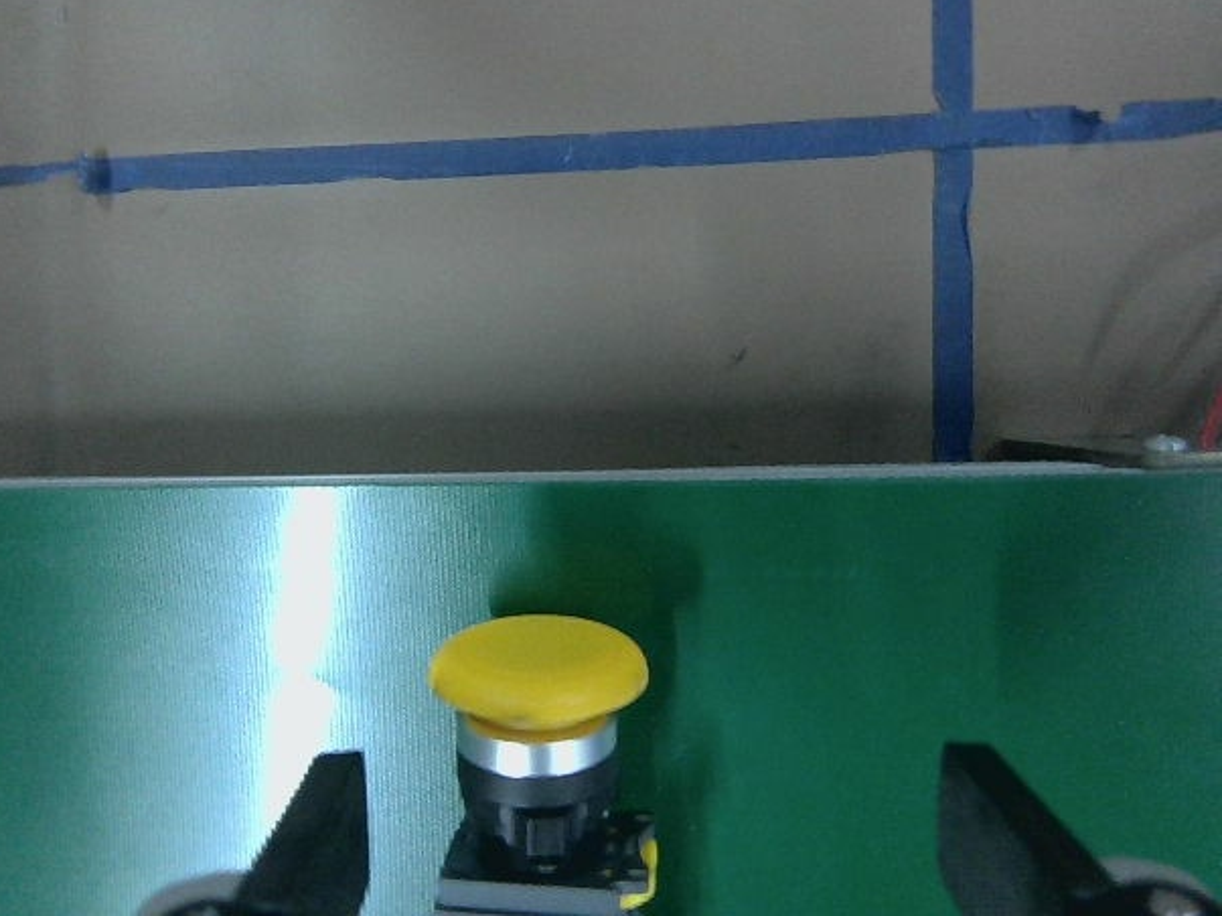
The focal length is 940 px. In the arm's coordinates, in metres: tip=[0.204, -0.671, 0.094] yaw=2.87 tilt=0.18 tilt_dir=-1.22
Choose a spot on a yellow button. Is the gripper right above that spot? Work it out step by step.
Yellow button: pixel (521, 671)
Where the gripper would land: (652, 722)
Gap right in the image ≈ -0.022 m
Gap up in the image ≈ 0.016 m
Image right, in the arm's axes = (cos(yaw), sin(yaw)) = (cos(2.87), sin(2.87)) = (-0.963, 0.268)
Image up, in the arm's axes = (-sin(yaw), cos(yaw)) = (-0.268, -0.963)
Move = gap right · image right + gap up · image up = -0.022 · (-0.963, 0.268) + 0.016 · (-0.268, -0.963) = (0.017, -0.021) m
Goal = tip + move = (0.204, -0.671) + (0.017, -0.021) = (0.221, -0.692) m
Length of the move = √(0.017² + (-0.021)²) = 0.027 m
Lined up (within 0.02 m)? 0.027 ≥ 0.02, so no
